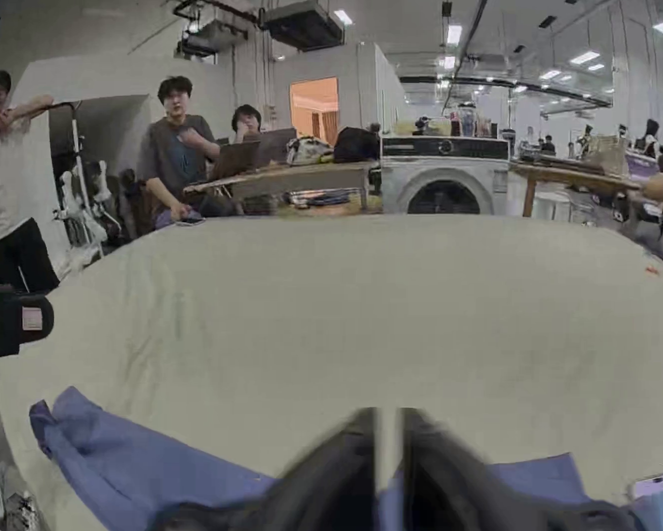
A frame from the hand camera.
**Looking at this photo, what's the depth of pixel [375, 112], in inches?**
Somewhere near 216.5 inches.

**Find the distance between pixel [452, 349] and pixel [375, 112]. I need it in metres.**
6.215 metres or so.

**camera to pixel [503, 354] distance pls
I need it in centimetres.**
I'd estimate 29.6 centimetres.

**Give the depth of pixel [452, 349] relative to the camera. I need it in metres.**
It's 0.325 metres away.

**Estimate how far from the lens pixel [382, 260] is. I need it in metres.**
0.614 metres from the camera.

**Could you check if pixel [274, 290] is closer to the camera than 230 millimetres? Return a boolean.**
false

